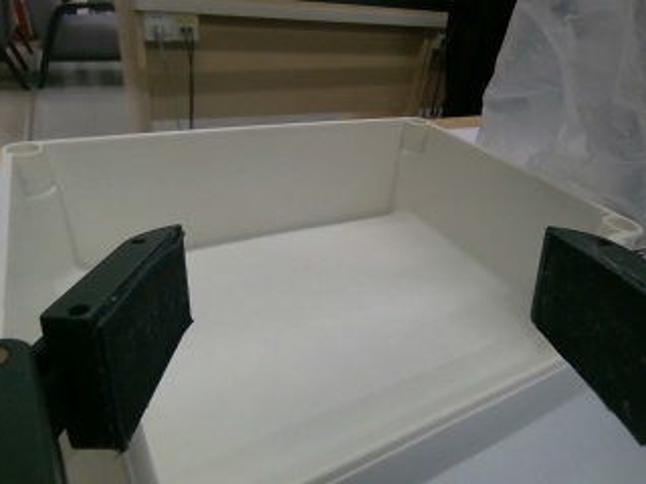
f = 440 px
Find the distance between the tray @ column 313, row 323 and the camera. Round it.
approx. 26 centimetres
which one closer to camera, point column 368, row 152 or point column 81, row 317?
point column 81, row 317
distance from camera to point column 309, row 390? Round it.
approx. 22 centimetres
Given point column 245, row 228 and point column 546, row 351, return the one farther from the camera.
point column 245, row 228
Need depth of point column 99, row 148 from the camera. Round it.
approx. 26 centimetres
